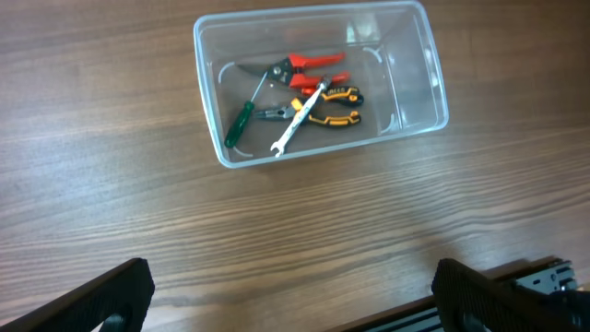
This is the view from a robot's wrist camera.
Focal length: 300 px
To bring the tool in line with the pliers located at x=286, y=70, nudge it left.
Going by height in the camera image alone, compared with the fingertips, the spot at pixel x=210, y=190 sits higher.
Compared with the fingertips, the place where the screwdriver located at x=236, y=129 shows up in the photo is higher.
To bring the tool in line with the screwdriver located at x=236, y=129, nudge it left.
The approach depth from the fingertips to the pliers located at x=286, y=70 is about 40.0 cm.
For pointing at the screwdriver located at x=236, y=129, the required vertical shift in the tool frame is down.
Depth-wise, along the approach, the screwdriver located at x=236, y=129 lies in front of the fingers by 34.1 cm.
